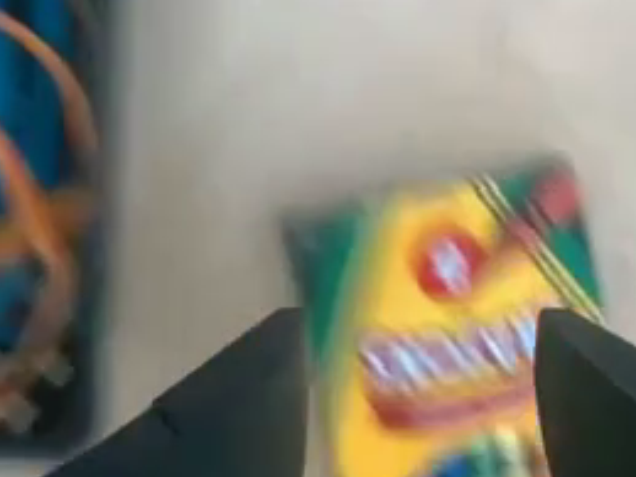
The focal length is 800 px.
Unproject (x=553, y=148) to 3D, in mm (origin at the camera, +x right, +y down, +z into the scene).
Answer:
(60, -23, 199)

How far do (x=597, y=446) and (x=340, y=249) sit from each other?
11.0 cm

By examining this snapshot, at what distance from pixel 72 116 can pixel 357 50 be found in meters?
0.07

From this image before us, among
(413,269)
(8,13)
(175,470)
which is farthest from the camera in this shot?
(413,269)

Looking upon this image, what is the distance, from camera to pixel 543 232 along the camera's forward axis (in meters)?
0.19

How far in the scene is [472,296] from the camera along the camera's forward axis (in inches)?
7.45

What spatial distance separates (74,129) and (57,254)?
0.03m

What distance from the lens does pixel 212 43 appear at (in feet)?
0.65

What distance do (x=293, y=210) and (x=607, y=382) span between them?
0.12 metres

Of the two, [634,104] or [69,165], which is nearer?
[69,165]

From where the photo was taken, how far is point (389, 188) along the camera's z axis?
199mm

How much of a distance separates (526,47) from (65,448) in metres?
0.14

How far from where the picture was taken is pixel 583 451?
0.09m

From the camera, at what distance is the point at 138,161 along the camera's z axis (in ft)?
0.66

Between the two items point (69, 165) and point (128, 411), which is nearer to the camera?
point (69, 165)

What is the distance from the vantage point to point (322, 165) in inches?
7.84

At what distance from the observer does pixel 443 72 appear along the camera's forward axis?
0.650 feet

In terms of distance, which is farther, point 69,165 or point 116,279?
point 116,279

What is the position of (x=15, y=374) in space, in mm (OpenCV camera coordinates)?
(-62, 28, 167)

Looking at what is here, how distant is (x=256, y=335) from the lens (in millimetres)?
96

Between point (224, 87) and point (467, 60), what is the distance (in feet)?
0.20

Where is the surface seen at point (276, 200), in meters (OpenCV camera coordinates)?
(-0.010, -0.010, 0.200)

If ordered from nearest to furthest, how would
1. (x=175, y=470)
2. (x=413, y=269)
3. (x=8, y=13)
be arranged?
(x=175, y=470)
(x=8, y=13)
(x=413, y=269)
